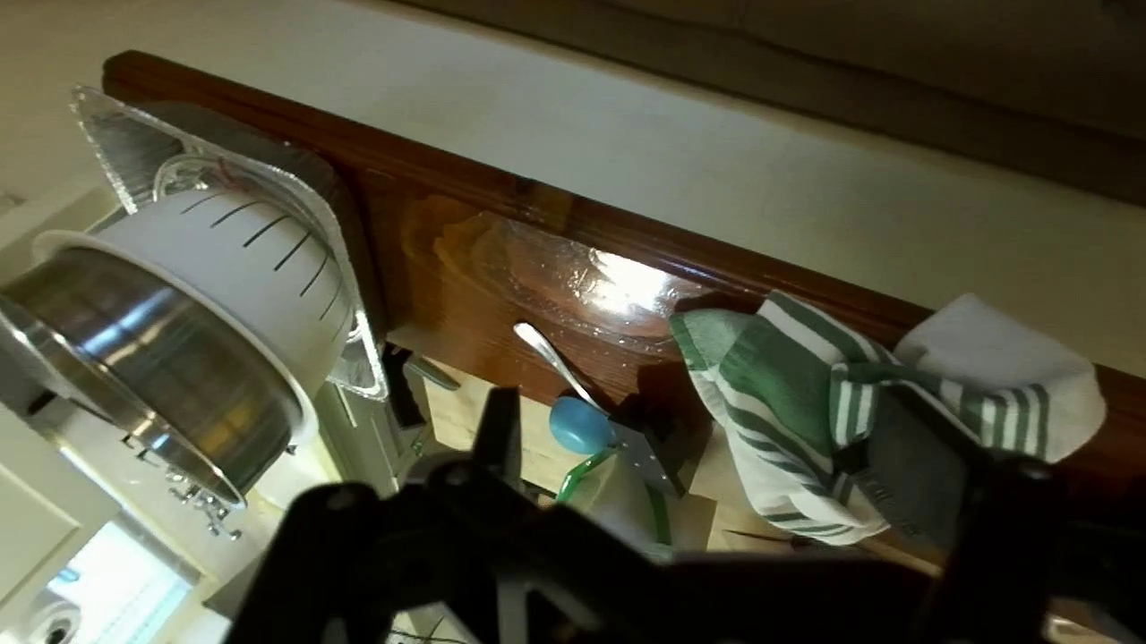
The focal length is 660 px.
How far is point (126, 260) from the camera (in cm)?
49.0
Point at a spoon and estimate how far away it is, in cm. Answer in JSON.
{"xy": [526, 332], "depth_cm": 60.6}
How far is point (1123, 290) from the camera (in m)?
0.62
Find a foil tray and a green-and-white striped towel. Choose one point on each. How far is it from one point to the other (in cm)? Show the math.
Foil tray: pixel (173, 148), depth ≈ 60.1 cm
Green-and-white striped towel: pixel (790, 372), depth ≈ 42.4 cm
Difference in the image plane ≈ 54.2 cm
Depth difference = 60.1 - 42.4 = 17.7 cm
Straight-line distance = sqrt(difference in the image plane^2 + depth difference^2) = sqrt(54.2^2 + 17.7^2) = 57.0 cm
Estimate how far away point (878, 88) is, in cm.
69.3
